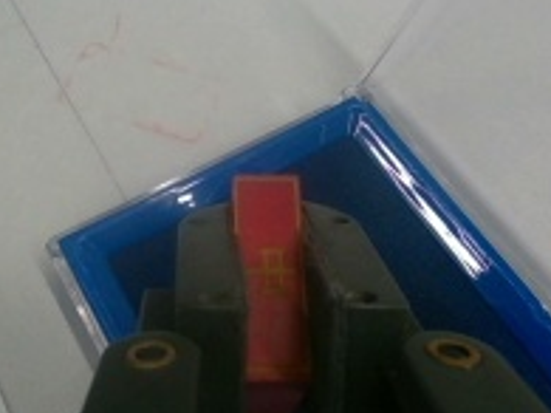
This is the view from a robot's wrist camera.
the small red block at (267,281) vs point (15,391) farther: point (15,391)
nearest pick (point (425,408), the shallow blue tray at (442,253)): point (425,408)
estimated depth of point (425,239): 14 cm
